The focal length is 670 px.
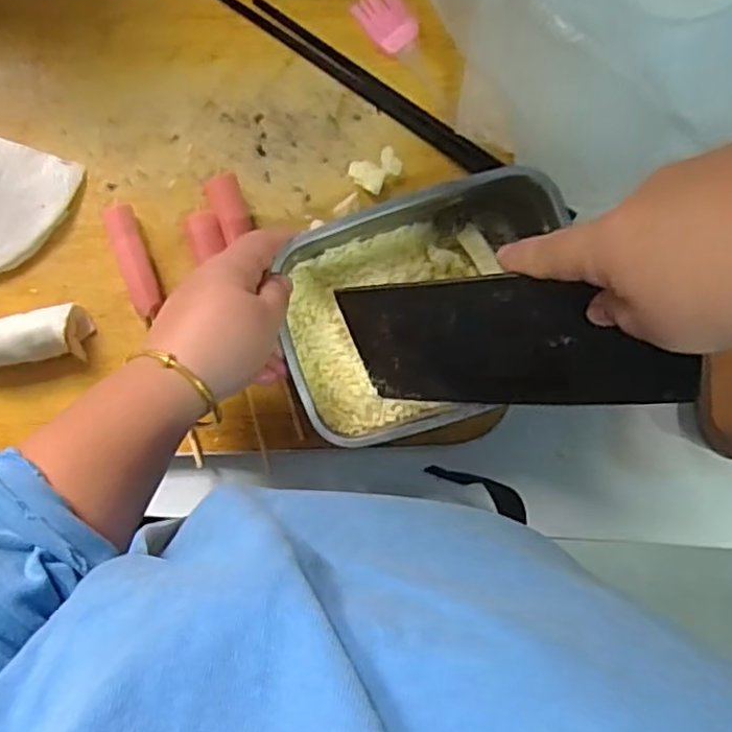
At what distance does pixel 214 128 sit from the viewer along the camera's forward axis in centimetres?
46.6

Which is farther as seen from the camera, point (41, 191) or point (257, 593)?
point (41, 191)

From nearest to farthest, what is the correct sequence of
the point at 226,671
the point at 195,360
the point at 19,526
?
the point at 226,671, the point at 19,526, the point at 195,360

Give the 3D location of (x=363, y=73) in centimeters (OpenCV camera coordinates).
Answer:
(-0.9, -17.8, 48.7)

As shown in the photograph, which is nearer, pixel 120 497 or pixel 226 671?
pixel 226 671

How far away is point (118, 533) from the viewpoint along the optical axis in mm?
291

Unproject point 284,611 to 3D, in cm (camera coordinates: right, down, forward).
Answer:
(-2.5, 7.3, 18.5)

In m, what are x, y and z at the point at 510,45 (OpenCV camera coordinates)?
(0.075, -0.176, 0.460)

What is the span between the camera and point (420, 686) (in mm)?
192

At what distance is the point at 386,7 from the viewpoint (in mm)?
492

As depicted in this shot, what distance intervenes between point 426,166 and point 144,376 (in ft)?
0.840

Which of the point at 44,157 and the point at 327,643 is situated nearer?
the point at 327,643

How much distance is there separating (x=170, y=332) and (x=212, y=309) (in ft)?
0.082

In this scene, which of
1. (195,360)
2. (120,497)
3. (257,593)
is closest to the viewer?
(257,593)

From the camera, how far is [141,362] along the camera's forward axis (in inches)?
12.98

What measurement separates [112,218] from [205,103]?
96mm

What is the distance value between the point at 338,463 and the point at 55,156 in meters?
0.269

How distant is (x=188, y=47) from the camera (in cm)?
46.7

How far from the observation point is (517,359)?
38.3cm

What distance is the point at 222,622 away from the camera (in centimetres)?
17.7

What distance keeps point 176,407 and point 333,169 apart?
8.71 inches

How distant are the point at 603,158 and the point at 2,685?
44.3cm

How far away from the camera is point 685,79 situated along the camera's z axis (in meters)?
0.463
